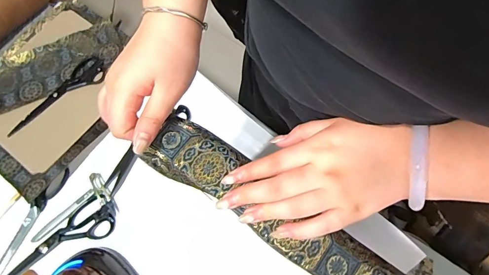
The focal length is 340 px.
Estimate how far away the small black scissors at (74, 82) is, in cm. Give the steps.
Edge pixels: (7, 135), (104, 77)
Physical size parallel to the image plane ≈ 25.0 cm
Size in pixels = √((104 - 7)² + (135 - 77)²) = 113 px
Depth = focal length × physical size / size in pixels = 340 × 25.0 / 113 = 75.2 cm
